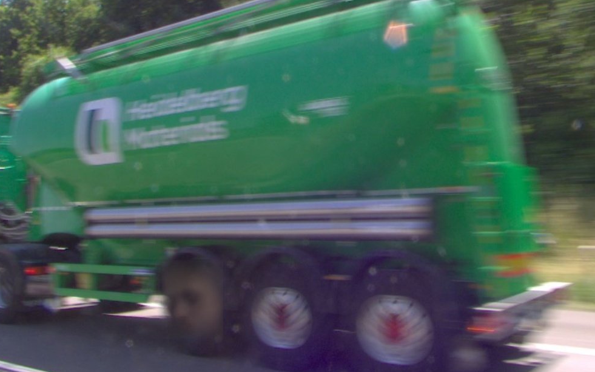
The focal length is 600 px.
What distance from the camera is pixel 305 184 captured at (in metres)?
6.13

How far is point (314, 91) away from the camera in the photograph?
19.2 ft

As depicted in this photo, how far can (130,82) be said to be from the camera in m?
7.94

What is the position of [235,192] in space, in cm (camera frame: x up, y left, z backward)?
(-7, 68, -678)

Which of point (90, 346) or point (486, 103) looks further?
point (90, 346)

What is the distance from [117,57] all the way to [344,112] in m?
4.28

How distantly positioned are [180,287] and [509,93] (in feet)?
17.6

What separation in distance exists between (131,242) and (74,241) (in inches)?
61.8

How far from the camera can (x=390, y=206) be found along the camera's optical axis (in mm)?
5275

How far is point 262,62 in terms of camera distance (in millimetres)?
6472

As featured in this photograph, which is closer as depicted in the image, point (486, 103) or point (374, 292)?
point (486, 103)

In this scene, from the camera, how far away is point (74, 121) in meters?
8.43

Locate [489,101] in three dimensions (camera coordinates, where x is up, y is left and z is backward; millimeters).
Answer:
(688, -1630, -4949)

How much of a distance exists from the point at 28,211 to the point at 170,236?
5437 millimetres

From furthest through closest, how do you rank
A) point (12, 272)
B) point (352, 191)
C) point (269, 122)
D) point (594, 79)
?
point (594, 79), point (12, 272), point (269, 122), point (352, 191)

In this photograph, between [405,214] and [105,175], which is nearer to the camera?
[405,214]

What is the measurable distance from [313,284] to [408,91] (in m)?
2.03

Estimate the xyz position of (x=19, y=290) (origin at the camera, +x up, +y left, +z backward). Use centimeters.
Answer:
(-151, 410, -920)

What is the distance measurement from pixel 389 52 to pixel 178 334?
483 cm

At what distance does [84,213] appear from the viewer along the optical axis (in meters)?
9.47

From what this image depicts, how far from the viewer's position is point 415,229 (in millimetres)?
5158

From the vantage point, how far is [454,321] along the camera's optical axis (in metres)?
4.81

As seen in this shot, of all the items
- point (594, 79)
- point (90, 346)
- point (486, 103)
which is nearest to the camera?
point (486, 103)
